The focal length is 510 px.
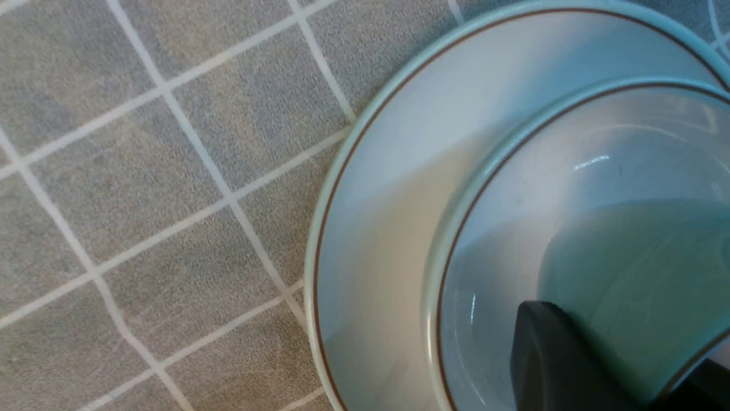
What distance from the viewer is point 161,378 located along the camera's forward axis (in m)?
0.165

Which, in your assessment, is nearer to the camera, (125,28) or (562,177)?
(125,28)

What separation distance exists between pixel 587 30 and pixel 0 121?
0.569ft

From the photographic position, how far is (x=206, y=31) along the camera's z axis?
0.491 ft

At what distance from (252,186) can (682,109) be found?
0.469 ft

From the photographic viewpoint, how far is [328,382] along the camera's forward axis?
16.2cm

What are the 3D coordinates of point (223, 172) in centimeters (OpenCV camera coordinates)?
(-4.4, -1.2, 15.8)

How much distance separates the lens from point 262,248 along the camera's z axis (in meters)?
0.164

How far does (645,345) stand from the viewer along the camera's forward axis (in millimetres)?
94

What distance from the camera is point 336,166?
5.95 inches

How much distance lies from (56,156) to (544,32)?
0.485 ft

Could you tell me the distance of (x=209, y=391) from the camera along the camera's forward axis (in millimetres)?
170

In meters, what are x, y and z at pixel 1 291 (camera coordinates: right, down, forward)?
(-0.107, 0.023, 0.150)

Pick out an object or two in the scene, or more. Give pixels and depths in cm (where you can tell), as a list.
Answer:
- cup wall (639,268)
- bowl (570,166): 17.0 cm
- plate (388,217): 16.1 cm

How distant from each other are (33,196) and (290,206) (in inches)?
2.86

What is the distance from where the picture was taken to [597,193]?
0.172 m

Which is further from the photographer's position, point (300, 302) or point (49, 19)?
point (300, 302)
